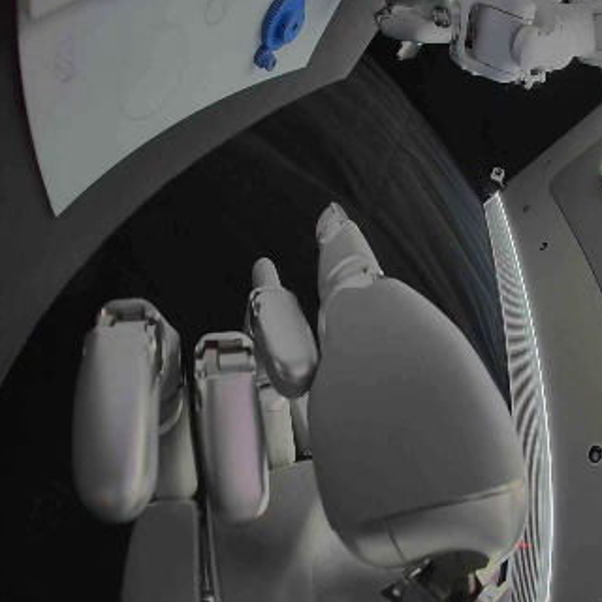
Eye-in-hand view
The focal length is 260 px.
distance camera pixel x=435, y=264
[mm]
About 1057 mm.
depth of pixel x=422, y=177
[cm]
About 137.6 cm.
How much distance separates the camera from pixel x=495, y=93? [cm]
About 182.7 cm.
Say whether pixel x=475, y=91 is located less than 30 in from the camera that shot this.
No.
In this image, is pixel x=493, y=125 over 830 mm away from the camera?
Yes.
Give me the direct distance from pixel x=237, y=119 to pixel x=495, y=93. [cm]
About 303.6 cm.
